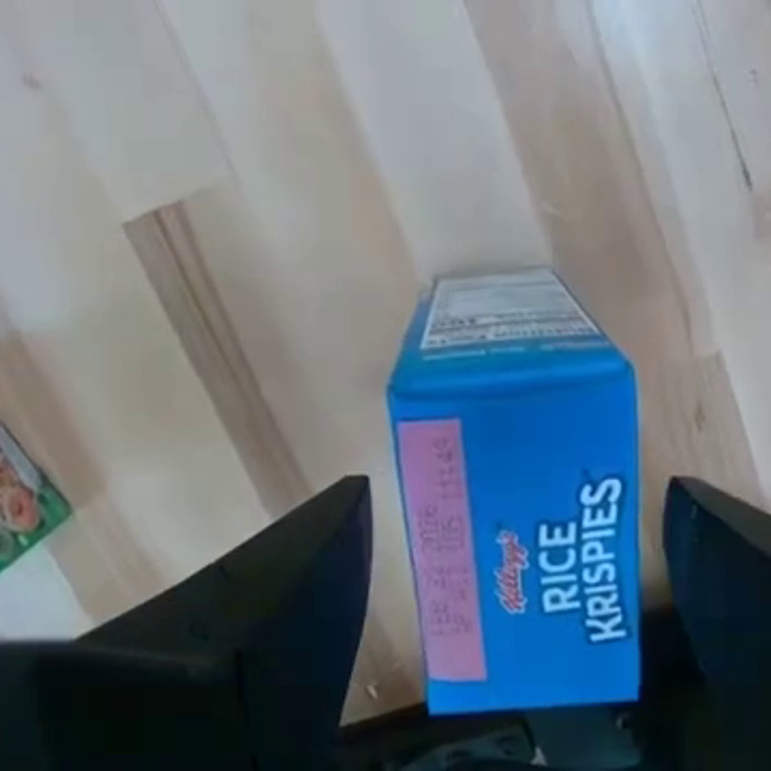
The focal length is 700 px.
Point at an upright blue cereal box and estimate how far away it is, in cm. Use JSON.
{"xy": [512, 515], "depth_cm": 12.5}
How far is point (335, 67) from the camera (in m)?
0.217
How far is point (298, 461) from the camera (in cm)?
25.7
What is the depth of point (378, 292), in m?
0.238
